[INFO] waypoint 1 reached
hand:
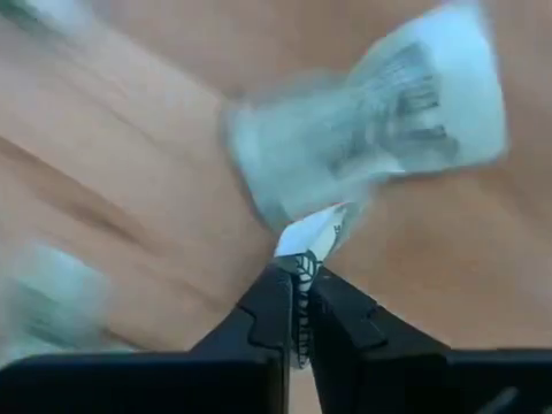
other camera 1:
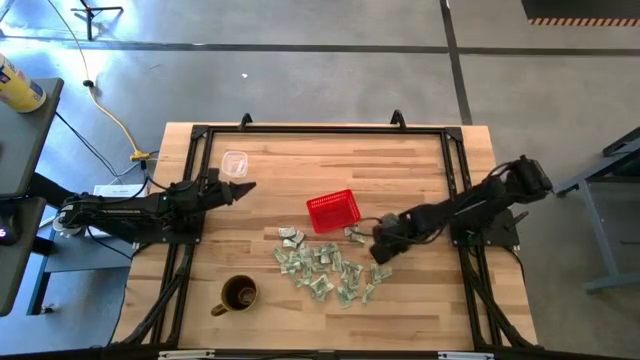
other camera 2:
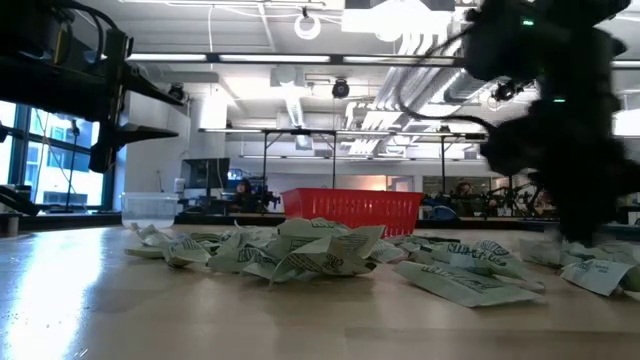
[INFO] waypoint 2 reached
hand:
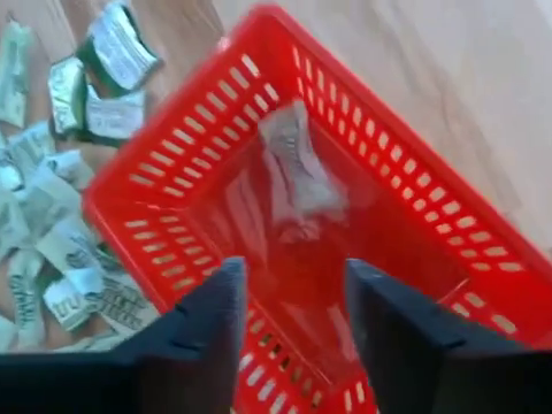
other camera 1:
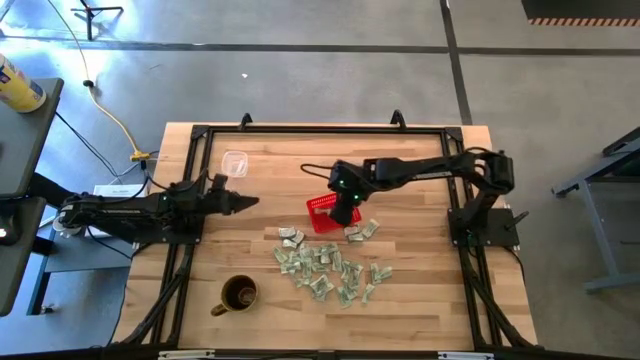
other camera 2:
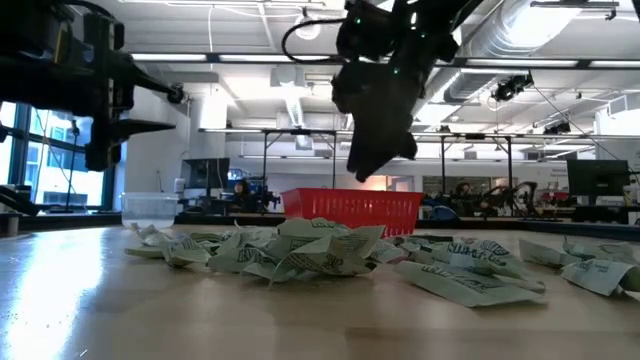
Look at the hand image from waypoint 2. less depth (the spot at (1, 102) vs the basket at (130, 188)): basket at (130, 188)
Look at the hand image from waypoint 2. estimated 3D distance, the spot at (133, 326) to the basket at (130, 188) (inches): 3
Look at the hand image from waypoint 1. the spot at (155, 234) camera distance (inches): 5
